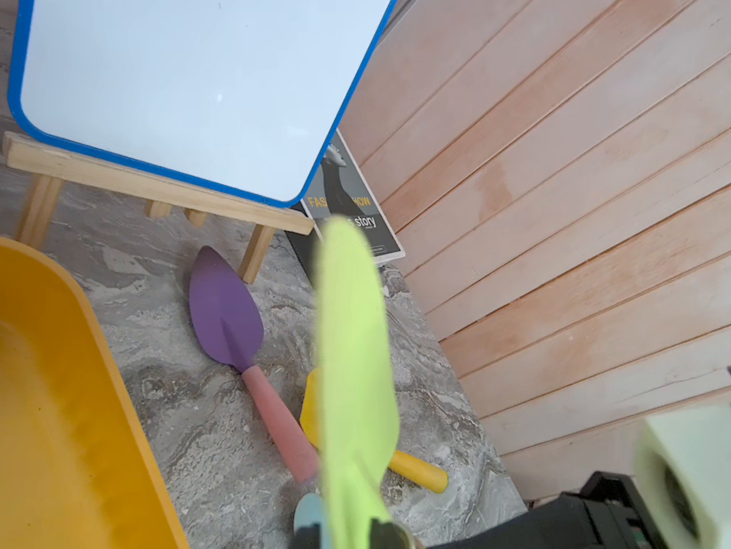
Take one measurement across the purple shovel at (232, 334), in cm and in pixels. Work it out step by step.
Physical size ~ 17.7 cm
Edges: (199, 252), (280, 453)
Apparent size = sqrt((280 - 199)**2 + (453 - 252)**2) = 217 px
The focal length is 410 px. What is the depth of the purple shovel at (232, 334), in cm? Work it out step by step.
Distance from the camera = focal length * physical size / apparent size = 410 * 17.7 / 217 = 33.4 cm
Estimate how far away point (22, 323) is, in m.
0.243
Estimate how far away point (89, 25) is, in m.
0.213
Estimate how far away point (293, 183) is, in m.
0.355
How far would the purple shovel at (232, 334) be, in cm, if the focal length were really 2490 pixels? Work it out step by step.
Distance from the camera = focal length * physical size / apparent size = 2490 * 17.7 / 217 = 203.1 cm
